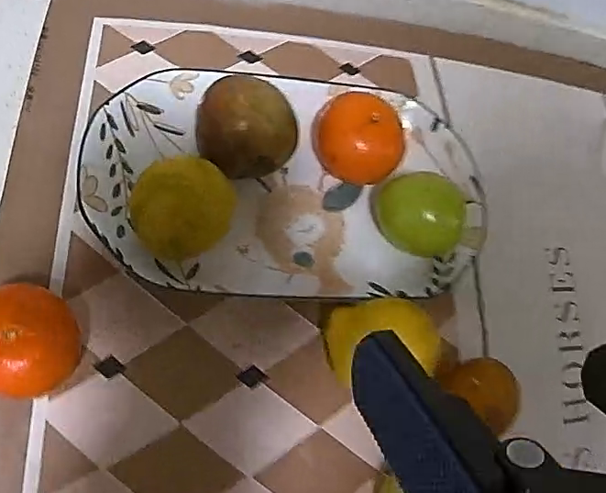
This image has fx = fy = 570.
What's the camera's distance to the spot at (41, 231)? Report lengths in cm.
32.4 cm

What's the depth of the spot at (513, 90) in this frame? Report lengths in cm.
49.3 cm

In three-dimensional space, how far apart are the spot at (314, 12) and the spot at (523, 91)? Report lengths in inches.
8.4 in

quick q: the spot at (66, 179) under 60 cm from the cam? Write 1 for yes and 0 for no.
1

